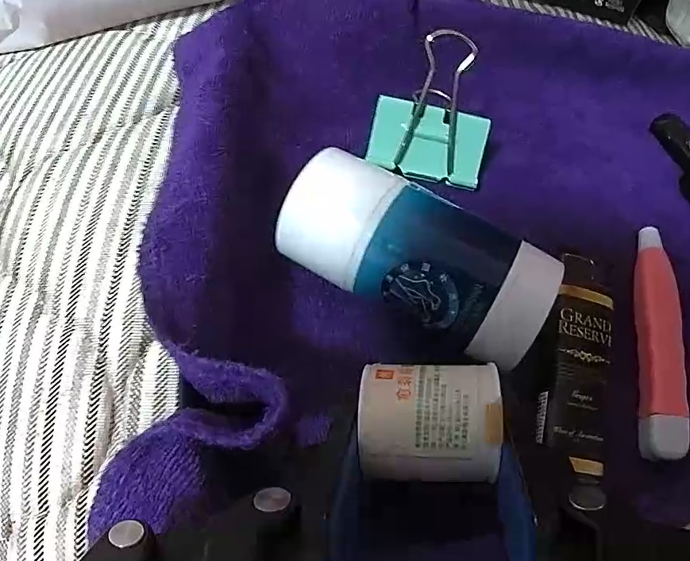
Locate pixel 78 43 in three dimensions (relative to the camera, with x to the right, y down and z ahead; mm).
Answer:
(-155, -129, 220)

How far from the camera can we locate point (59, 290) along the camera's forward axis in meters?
0.15

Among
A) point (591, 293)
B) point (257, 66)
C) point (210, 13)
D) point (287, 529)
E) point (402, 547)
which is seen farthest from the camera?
point (210, 13)

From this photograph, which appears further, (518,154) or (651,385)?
(518,154)

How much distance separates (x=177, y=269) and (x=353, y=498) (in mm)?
65

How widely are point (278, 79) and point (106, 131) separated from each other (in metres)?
0.08

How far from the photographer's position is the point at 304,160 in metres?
0.17

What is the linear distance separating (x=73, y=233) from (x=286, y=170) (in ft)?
0.28

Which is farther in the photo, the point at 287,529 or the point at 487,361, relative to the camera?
the point at 487,361

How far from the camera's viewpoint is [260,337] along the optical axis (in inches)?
5.19

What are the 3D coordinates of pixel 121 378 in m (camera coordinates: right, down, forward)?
(-0.072, 0.030, 0.141)

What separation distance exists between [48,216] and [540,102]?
8.55 inches

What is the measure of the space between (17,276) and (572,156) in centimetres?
22.9

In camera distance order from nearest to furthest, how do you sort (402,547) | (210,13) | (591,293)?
(402,547), (591,293), (210,13)

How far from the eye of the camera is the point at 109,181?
6.91 inches

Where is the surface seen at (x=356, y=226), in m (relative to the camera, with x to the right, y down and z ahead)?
(0.003, -0.014, 0.124)

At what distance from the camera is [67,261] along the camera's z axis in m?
0.16

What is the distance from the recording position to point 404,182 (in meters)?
0.13

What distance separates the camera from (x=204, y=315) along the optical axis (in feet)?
0.35

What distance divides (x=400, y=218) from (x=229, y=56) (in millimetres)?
93

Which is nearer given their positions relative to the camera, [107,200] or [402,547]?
[402,547]

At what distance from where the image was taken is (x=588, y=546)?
0.204 feet

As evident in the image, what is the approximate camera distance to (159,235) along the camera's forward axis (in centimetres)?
11.9
